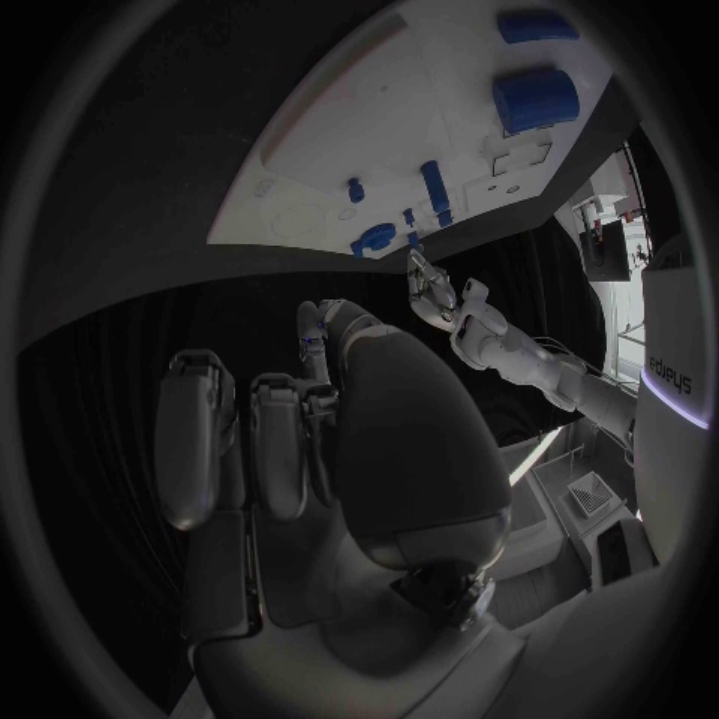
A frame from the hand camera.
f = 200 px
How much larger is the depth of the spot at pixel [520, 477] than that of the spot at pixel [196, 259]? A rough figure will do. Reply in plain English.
Roughly 114 centimetres.
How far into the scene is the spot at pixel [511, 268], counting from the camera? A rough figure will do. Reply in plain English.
95 centimetres from the camera.
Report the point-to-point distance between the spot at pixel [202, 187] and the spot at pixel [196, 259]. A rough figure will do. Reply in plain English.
Close to 11 centimetres.
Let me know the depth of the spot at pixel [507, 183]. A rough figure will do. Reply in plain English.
The camera is 19 centimetres from the spot at pixel [507, 183].
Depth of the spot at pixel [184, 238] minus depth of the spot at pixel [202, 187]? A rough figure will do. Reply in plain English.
by 4 centimetres
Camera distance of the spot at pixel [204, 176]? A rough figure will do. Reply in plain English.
The camera is 10 centimetres from the spot at pixel [204, 176].
